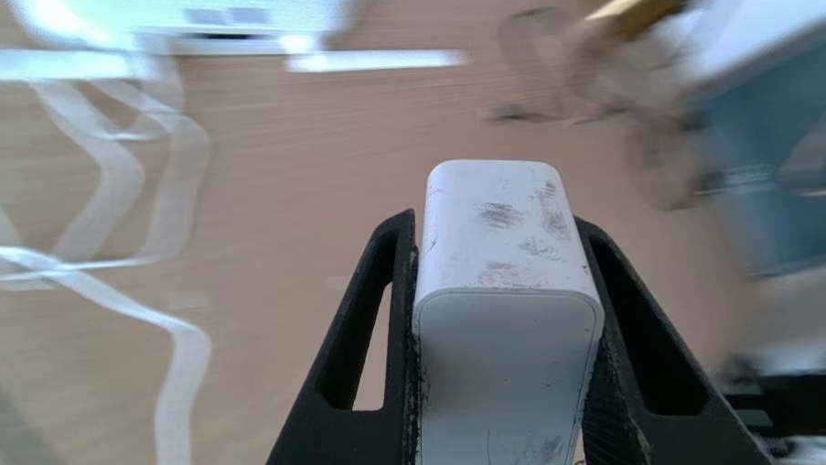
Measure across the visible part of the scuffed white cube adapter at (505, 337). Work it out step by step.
Physical size ~ 2.9 cm
Opposite edges: (416, 335), (598, 340)
Size in pixels = sqrt((598 - 416)**2 + (340 - 335)**2) = 182 px
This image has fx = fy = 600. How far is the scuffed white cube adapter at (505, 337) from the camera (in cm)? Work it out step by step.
Distance from the camera = focal length * physical size / size in pixels = 600 * 2.9 / 182 = 9.6 cm
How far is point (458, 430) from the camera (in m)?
0.105
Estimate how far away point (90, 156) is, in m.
0.338
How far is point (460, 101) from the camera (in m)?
0.568
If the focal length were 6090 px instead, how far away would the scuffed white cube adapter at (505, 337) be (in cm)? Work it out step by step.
Distance from the camera = focal length * physical size / size in pixels = 6090 * 2.9 / 182 = 97.0 cm
